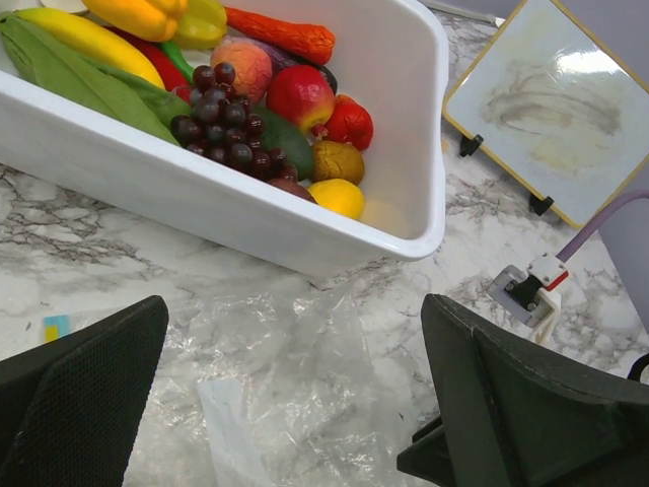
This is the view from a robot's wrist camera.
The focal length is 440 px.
**Identify whichever of the spot at x=22, y=153 and the bag at x=307, y=375 lies farther from the camera. Return JSON.**
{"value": "bag at x=307, y=375"}

**camera distance: the spot at x=168, y=388 less than the spot at x=203, y=61? Return JSON.**
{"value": true}

**Can you tell how far the spot at x=493, y=455 is from the camera in centimeters? Return JSON.**
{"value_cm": 9.4}

**distance camera the spot at x=577, y=86
In centimeters, please. Return JSON.**
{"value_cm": 63.3}

**Is the spot at x=91, y=144 at less than 35 centimeters from the camera? Return JSON.**
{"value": true}

**Work out how far the spot at x=272, y=170 is from the camera's viewpoint. In centimeters, please. Return JSON.**
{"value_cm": 39.9}

**how far away is the bag at x=307, y=375 from the spot at x=493, y=455
In centimeters, please. Return JSON.**
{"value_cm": 33.3}

